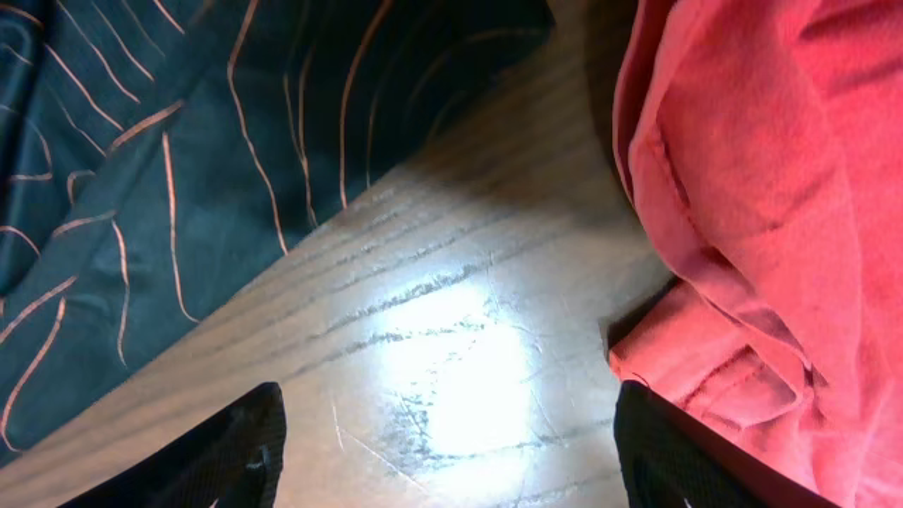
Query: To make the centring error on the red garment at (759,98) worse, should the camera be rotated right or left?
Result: Left.
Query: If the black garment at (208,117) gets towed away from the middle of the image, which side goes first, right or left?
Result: Left.
